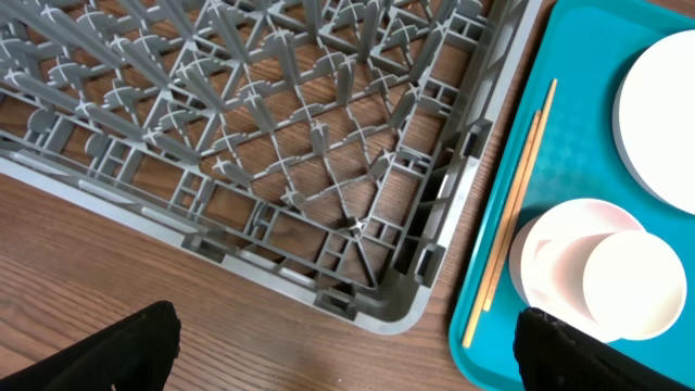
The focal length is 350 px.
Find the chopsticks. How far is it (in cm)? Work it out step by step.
Location: (512, 217)
Opposite edges: (469, 346), (553, 80)
Apparent size = √((553 − 469)² + (346 − 80)²) = 279 px
Physical size ≈ 27.5 cm
Depth = focal length × physical size / apparent size = 350 × 27.5 / 279 = 34.5 cm
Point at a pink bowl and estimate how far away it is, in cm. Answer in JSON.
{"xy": [563, 222], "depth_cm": 30.1}
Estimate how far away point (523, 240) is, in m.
0.30
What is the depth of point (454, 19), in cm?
34.2
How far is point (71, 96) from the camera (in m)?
0.32
